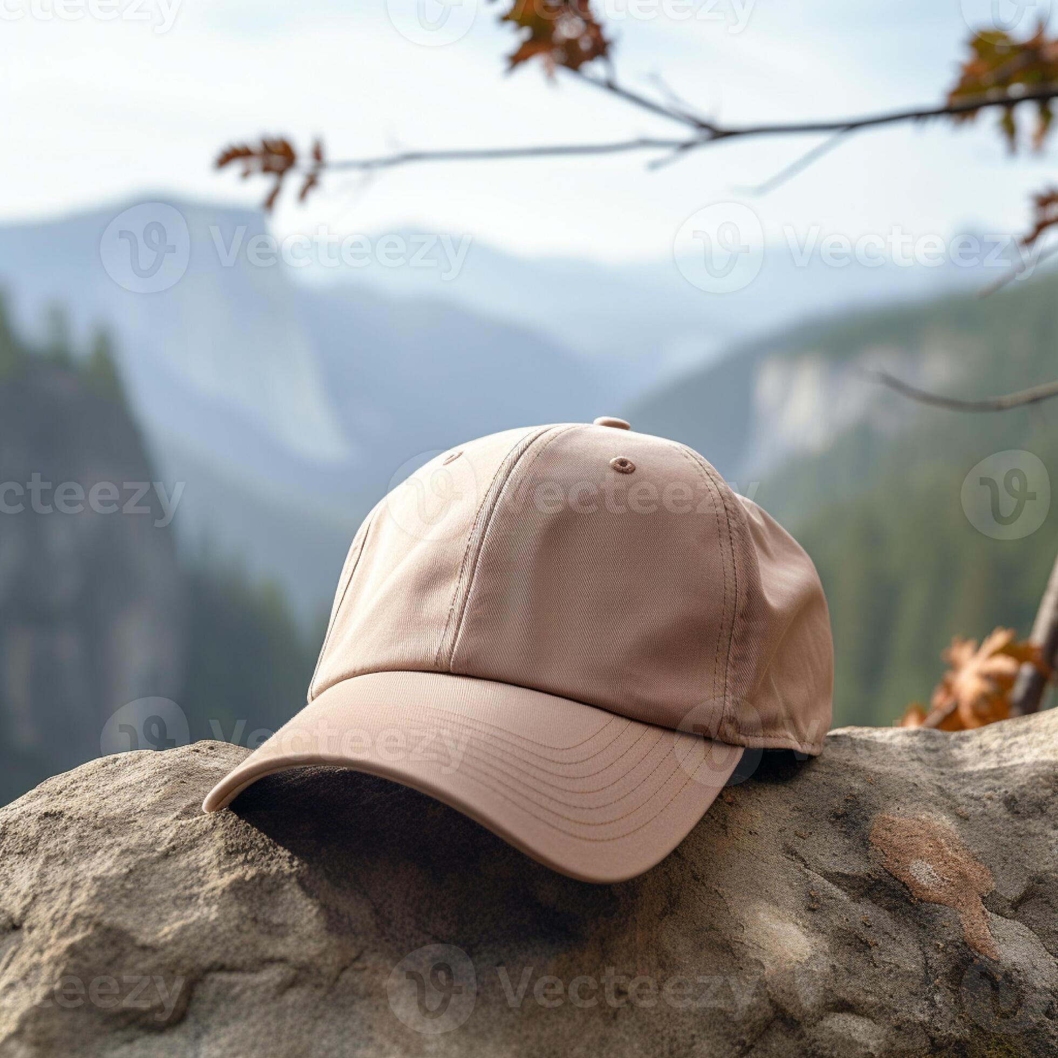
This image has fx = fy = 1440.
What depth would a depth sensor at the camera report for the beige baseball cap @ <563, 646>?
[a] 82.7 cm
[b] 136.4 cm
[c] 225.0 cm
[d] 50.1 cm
d
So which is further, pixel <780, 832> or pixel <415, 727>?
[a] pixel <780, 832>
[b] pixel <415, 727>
a
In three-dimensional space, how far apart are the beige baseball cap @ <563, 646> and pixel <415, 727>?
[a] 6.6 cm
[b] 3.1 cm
a
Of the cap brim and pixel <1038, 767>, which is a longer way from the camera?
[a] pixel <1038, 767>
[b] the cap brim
a
